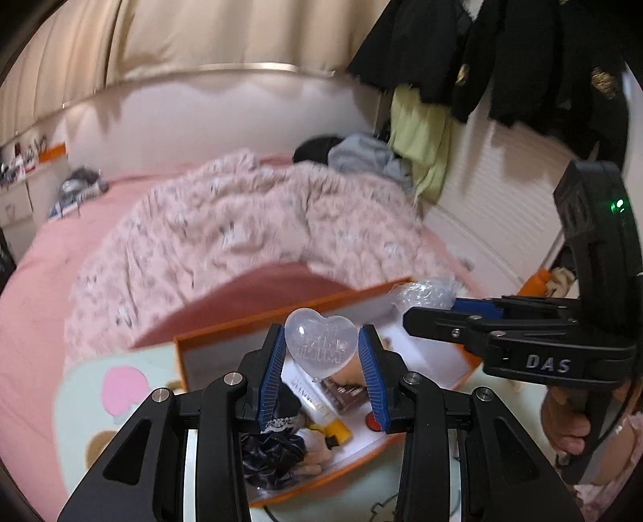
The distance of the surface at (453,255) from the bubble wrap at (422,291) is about 86.2 centimeters.
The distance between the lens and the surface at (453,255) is 87.2 centimeters.
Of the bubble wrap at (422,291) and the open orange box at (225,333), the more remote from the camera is the open orange box.
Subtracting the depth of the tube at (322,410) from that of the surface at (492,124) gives 42.0 centimeters.
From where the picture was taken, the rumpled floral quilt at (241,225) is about 53.6 centimeters away.
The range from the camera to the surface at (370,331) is 11.3 centimeters.
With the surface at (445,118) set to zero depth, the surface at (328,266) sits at -25.2 centimeters.
